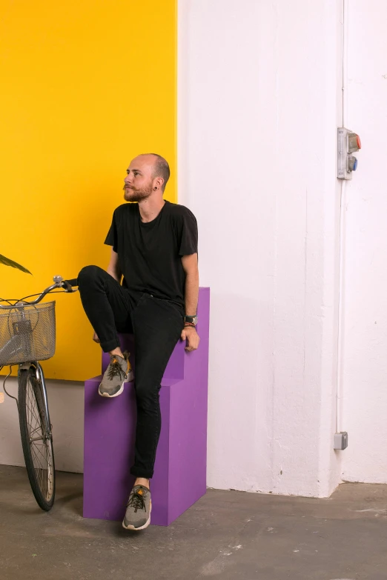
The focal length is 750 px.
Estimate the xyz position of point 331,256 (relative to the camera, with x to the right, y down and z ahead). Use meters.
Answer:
(0.68, -0.16, 3.71)

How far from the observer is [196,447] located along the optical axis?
3.70 meters

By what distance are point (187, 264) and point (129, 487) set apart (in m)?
1.05

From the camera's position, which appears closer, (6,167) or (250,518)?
(250,518)

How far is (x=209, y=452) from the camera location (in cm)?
393

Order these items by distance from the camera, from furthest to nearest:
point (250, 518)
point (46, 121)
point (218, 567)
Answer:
point (46, 121), point (250, 518), point (218, 567)

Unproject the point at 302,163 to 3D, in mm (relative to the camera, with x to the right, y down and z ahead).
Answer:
(538, -624, 3711)

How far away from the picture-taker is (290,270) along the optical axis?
12.3 ft

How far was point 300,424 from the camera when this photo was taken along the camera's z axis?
3.76 meters

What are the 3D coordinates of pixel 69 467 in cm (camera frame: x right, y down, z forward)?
(-70, 100, 425)

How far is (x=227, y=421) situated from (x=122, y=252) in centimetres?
104

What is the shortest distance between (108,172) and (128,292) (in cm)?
82

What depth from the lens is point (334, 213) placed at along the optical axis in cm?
371

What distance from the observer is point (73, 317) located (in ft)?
13.6

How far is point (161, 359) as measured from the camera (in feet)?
10.9

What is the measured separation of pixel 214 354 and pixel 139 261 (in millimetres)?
667

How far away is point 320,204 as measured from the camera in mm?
3686

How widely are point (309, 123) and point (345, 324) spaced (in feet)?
3.43

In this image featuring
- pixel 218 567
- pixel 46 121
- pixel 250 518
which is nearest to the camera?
pixel 218 567

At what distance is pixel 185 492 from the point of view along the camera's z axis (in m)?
3.54

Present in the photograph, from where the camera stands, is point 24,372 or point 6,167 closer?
point 24,372

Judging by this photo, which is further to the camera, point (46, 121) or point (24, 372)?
point (46, 121)

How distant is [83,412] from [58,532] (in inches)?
40.6
